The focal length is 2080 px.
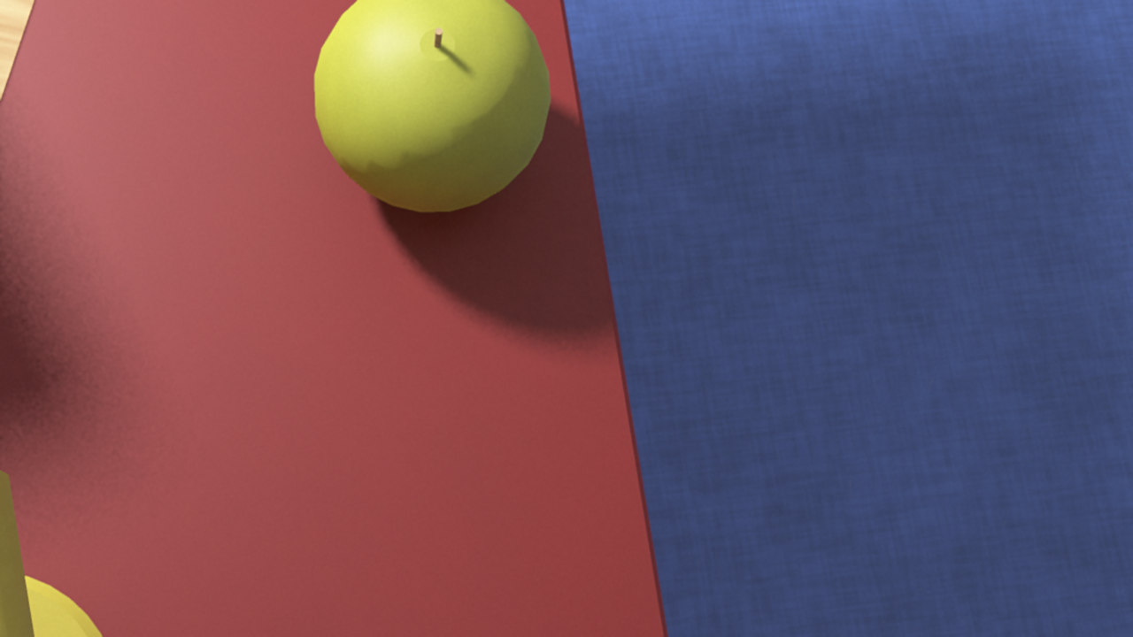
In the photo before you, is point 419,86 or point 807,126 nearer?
point 419,86

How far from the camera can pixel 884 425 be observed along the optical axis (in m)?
1.566

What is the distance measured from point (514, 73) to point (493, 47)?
0.038ft

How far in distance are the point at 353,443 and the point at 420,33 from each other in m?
0.146

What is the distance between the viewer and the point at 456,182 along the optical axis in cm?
71.5

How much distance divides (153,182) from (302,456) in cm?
11.7

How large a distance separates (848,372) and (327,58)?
3.009 ft

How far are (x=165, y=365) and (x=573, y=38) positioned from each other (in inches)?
37.50

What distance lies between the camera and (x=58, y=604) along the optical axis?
0.669 metres

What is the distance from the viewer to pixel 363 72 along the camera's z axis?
704 millimetres

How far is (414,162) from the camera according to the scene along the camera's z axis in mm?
707

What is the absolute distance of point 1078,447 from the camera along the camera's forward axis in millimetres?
1576

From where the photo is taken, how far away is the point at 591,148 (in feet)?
5.302

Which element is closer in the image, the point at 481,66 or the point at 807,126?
the point at 481,66

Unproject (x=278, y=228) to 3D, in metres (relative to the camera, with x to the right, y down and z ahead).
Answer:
(-0.105, -0.033, 0.757)

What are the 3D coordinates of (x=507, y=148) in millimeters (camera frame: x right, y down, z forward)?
(-20, -59, 716)

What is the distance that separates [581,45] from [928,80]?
0.920 feet

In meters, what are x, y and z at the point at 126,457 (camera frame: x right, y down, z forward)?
(-0.153, 0.049, 0.723)

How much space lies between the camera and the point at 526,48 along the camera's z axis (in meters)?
0.719

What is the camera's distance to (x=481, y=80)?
2.307 feet
